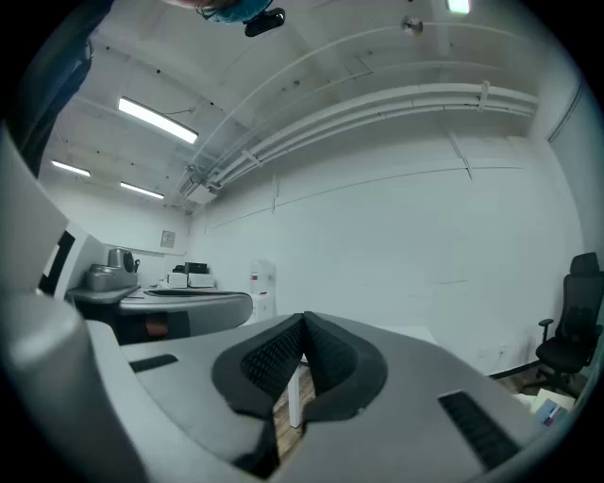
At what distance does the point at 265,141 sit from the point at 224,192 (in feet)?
7.442

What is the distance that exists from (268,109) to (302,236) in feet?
6.764

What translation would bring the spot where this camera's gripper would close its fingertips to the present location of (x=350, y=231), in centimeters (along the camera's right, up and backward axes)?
(48.8, 15.6, -132.9)

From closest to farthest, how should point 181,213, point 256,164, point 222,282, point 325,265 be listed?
1. point 325,265
2. point 256,164
3. point 222,282
4. point 181,213

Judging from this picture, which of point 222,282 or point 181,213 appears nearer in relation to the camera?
point 222,282

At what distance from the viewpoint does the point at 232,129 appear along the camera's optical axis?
206.7cm

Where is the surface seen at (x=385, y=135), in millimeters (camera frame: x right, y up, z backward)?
(1000, 1306, -1377)

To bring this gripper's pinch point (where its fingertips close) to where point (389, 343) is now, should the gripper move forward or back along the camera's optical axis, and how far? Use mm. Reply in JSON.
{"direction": "back", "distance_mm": 47}

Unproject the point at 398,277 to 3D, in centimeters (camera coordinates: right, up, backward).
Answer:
(84.3, -32.3, -112.0)

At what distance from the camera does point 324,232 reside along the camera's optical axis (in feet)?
5.239

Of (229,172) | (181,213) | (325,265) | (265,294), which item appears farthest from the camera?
(181,213)

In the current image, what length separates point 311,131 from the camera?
54.83 inches

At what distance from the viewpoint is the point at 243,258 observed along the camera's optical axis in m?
2.309

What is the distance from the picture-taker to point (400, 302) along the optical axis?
1.067 m

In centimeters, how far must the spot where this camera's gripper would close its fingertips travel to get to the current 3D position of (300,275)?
160.5

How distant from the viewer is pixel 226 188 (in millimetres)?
3190

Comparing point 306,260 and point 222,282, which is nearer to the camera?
point 306,260

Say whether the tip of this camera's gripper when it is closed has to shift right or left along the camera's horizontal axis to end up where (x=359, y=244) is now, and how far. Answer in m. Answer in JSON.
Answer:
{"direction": "right", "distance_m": 0.554}

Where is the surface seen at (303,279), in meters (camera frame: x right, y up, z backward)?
(-0.007, -0.447, -1.640)

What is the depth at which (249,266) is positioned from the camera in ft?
7.224

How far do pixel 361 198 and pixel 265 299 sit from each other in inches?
64.59

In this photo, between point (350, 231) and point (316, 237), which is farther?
point (316, 237)

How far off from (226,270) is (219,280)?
0.384m

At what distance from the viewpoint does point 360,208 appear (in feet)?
4.651

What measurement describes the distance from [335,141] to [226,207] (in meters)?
2.590

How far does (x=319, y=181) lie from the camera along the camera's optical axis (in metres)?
1.774

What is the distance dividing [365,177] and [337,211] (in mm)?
495
